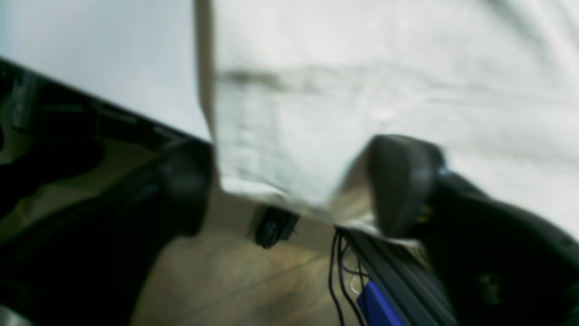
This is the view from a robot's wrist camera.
The range from the camera to the surface at (217, 267) is 1001 millimeters.
The range from the camera to the surface at (40, 21) is 74 millimeters.
The range from the camera to the surface at (154, 102) is 89 millimeters.
